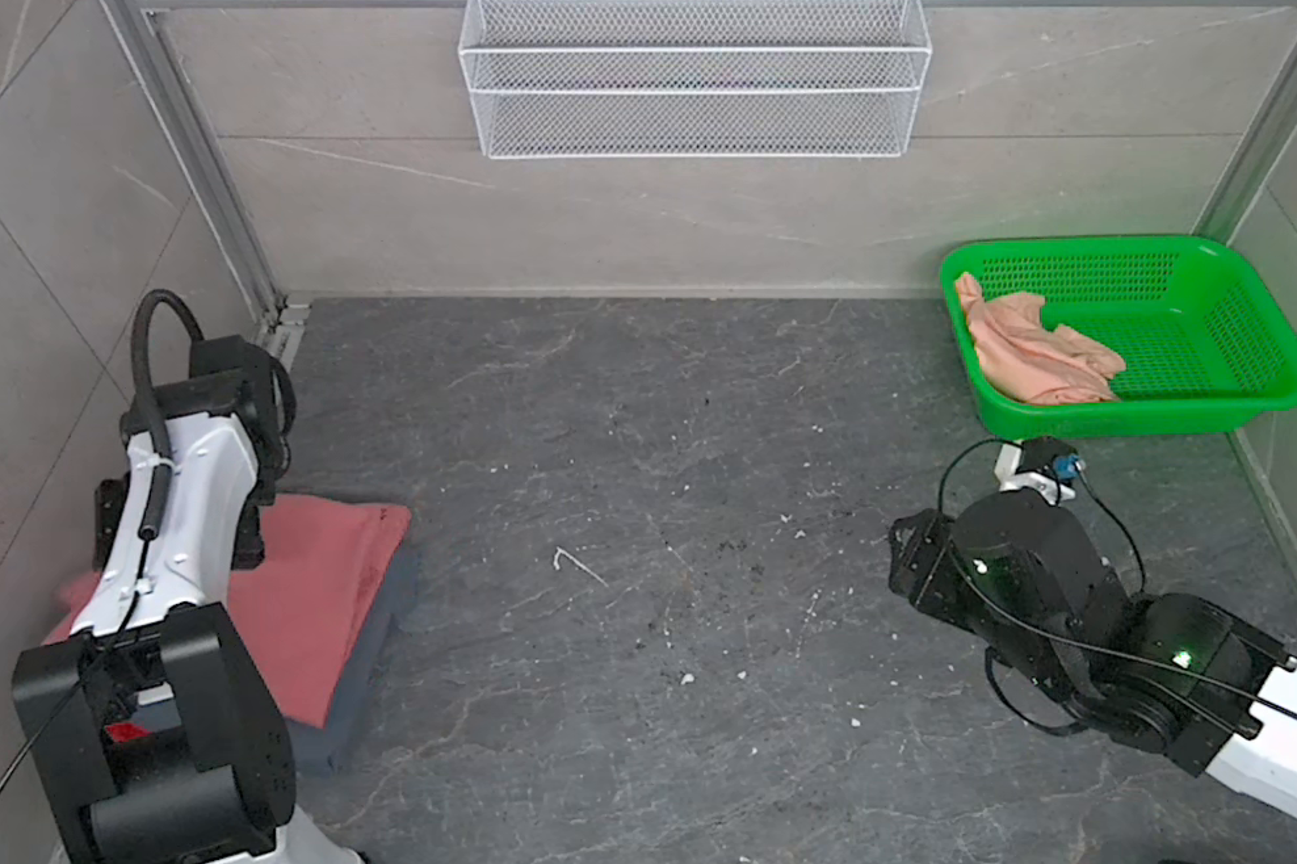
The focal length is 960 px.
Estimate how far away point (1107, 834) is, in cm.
82.8
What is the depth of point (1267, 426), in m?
1.114
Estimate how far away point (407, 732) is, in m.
0.882
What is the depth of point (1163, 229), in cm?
119.5
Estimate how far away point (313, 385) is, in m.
1.145
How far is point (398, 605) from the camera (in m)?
0.935
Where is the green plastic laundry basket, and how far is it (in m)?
(1069, 338), 1.154 m
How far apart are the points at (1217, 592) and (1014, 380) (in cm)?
29.0
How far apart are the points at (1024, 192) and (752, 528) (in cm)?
53.1
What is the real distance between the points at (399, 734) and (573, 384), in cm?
43.2
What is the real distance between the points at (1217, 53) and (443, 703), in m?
1.029
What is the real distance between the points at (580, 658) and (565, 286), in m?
0.522
